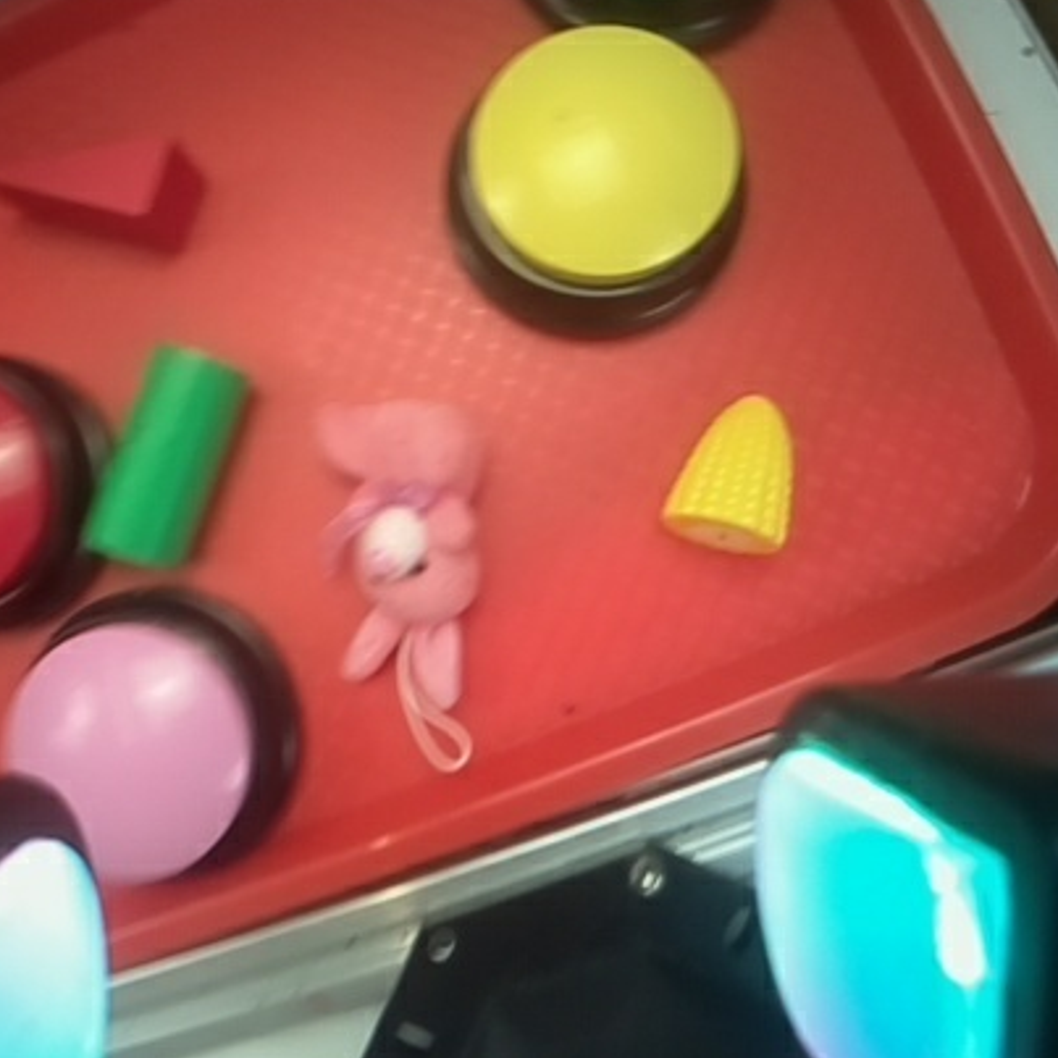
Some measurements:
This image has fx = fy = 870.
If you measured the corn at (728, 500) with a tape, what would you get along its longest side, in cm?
about 4.2 cm

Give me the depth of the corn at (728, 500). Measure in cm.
about 22.2 cm

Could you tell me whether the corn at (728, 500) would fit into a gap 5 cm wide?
yes

